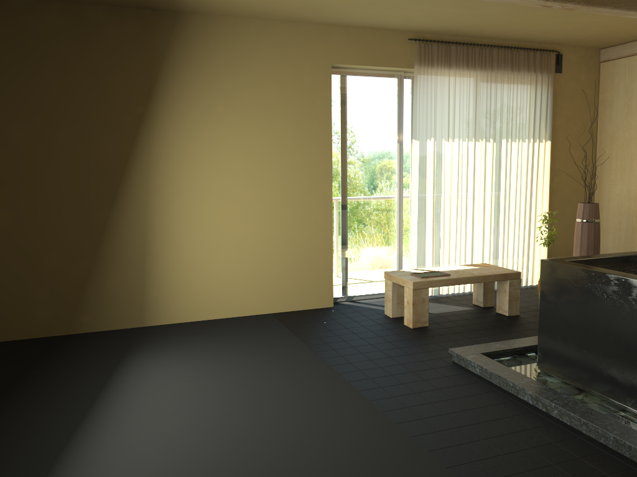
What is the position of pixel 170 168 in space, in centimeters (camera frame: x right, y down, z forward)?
(-127, -53, 471)

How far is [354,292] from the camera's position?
5.64 meters

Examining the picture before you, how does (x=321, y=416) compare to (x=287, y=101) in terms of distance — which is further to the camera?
(x=287, y=101)

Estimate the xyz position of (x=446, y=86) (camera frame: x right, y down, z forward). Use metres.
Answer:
(1.29, -1.44, 5.54)

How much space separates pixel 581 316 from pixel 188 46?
365cm

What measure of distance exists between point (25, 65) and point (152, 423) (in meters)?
3.00

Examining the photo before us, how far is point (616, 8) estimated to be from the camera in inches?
163

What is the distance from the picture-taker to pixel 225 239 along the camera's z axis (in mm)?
4946

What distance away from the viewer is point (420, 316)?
4.64m

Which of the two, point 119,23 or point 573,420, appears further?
point 119,23

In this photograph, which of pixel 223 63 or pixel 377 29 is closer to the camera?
pixel 223 63

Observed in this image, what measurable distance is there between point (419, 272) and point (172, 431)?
271 centimetres

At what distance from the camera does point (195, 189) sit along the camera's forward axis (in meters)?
4.81

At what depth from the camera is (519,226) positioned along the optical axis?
603cm

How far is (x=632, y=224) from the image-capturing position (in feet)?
19.6

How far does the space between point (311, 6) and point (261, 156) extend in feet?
4.40

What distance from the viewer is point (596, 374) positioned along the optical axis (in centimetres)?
316

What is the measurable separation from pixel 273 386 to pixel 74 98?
2.80 metres

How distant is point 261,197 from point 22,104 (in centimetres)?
204

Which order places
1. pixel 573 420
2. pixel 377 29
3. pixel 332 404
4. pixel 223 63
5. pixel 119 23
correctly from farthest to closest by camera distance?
pixel 377 29, pixel 223 63, pixel 119 23, pixel 332 404, pixel 573 420

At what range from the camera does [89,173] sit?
449cm

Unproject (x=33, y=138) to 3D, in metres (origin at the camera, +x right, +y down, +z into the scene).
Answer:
(-2.24, -0.72, 4.33)

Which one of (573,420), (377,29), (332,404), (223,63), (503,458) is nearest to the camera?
(503,458)
